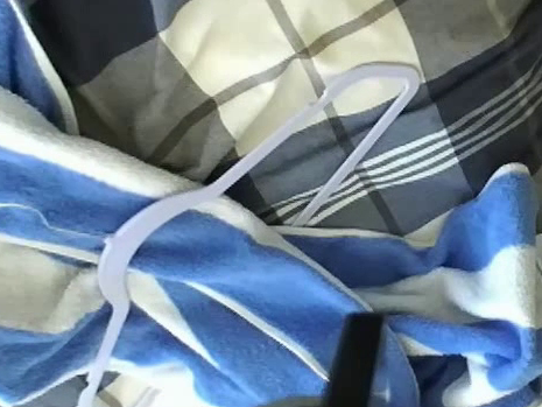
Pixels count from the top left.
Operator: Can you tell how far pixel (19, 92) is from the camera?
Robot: 60.3 centimetres
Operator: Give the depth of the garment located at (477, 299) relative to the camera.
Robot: 70.3 centimetres
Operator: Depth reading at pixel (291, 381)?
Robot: 71.0 centimetres
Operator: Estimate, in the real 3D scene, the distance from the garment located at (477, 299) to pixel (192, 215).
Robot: 24.2 centimetres
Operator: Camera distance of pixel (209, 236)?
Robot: 67.7 centimetres
